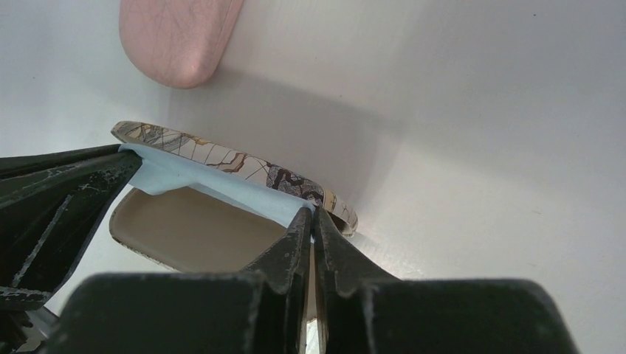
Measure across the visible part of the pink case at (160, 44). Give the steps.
Real size ≈ 6.3 cm
Opposite edges: (122, 44), (225, 44)
Size in the image = 225 - 122 = 103 px
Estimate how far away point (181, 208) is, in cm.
22.6
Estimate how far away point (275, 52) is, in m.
0.195
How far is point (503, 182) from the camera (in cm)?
16.9
